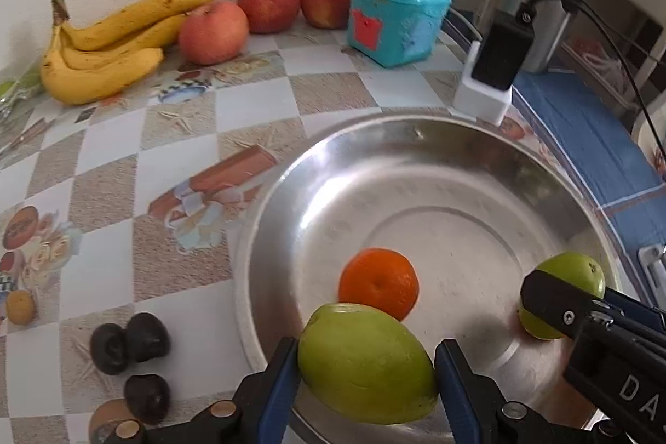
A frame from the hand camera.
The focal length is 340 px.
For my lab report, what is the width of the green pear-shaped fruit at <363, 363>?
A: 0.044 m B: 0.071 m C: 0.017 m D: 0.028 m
A: 0.044 m
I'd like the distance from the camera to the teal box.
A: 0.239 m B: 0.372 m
A: 0.239 m
